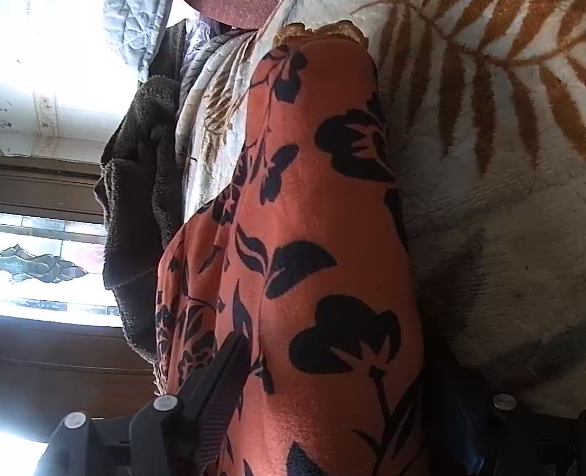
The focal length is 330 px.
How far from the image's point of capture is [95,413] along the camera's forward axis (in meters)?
0.825

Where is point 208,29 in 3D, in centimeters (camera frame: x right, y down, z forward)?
(-16.0, -36.8, 49.2)

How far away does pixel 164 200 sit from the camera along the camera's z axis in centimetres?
55.0

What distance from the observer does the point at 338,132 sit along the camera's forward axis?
9.9 cm

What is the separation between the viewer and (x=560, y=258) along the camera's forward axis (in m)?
0.072

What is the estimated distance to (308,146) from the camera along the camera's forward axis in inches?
3.94

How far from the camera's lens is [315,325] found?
0.268ft

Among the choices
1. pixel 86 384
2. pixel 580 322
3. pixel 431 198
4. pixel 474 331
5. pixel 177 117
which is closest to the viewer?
pixel 580 322

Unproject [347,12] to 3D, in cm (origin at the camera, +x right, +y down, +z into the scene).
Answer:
(3.3, -15.7, 18.9)

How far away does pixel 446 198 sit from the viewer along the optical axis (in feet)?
0.371

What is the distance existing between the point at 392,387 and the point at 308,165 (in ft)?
0.222

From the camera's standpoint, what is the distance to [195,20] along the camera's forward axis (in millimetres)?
501

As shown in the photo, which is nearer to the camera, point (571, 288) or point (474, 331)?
point (571, 288)

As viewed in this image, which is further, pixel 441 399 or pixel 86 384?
pixel 86 384

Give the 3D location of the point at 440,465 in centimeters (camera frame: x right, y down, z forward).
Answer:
(4.8, 7.8, 8.5)

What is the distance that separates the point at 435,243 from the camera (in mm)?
115

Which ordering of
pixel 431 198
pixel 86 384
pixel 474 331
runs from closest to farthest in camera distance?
pixel 474 331 < pixel 431 198 < pixel 86 384

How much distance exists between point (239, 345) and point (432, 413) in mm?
64

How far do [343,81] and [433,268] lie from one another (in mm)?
76

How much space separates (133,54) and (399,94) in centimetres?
46.8

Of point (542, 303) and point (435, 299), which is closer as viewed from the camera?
point (542, 303)

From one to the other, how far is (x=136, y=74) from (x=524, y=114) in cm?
56.0

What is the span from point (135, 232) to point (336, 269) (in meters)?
0.568
